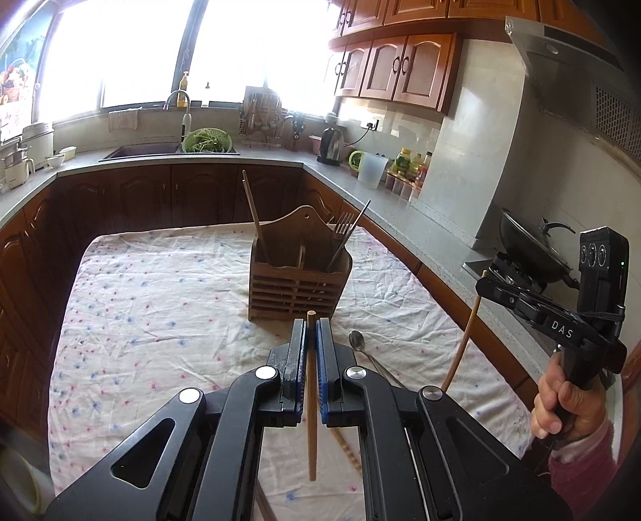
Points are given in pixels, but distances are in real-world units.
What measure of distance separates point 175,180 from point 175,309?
3.212ft

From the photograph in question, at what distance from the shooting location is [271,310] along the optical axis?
1.305ft

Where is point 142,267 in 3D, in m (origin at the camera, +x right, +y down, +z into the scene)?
(-0.348, 0.011, 0.436)

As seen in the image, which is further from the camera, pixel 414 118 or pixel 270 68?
pixel 270 68

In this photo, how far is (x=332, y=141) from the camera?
136.5cm

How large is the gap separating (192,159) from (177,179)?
0.425ft

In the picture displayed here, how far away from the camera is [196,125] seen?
138.3 cm

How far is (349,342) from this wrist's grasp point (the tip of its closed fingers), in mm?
296

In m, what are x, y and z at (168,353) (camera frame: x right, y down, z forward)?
(-0.205, 0.134, 0.306)

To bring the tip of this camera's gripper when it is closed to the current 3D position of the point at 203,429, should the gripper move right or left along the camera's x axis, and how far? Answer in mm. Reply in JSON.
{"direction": "left", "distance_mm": 32}

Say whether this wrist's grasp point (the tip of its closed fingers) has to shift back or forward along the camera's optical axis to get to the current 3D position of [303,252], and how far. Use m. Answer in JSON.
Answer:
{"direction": "forward", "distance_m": 0.220}

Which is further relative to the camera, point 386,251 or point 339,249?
point 386,251

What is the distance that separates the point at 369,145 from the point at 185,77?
1.40 metres

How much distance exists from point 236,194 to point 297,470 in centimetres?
128.9

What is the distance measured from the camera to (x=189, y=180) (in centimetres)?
112.2

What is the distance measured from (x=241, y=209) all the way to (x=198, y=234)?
82.5 centimetres

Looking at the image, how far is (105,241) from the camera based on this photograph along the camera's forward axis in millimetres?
449

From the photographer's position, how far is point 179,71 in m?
1.20

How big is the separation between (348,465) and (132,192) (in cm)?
138.0

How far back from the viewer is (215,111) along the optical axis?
1.39m

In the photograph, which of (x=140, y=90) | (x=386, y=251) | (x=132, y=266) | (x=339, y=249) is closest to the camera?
(x=339, y=249)

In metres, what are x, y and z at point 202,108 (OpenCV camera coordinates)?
(-0.728, -1.060, 1.342)

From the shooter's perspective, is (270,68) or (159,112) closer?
(159,112)

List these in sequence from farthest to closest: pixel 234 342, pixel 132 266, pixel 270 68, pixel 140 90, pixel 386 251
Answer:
pixel 270 68 → pixel 140 90 → pixel 386 251 → pixel 132 266 → pixel 234 342

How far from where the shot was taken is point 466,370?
38.0cm

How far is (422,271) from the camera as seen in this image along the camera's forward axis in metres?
0.68

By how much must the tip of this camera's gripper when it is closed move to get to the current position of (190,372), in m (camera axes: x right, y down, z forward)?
(-0.164, 0.118, 0.162)
